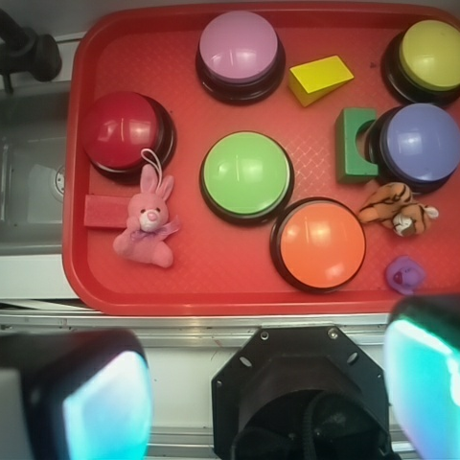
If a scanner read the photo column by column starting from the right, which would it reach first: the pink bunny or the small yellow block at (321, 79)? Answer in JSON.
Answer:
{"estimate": "the small yellow block"}
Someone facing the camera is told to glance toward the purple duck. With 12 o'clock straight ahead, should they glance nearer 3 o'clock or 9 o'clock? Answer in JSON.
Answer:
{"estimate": "9 o'clock"}
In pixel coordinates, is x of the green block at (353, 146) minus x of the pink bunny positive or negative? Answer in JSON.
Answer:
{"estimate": "positive"}
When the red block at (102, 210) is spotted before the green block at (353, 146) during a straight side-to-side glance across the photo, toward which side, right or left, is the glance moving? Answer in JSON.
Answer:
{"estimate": "right"}
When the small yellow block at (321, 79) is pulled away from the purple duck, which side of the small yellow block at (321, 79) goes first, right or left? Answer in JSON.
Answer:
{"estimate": "left"}
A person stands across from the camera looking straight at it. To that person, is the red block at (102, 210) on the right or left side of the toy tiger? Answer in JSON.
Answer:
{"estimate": "right"}
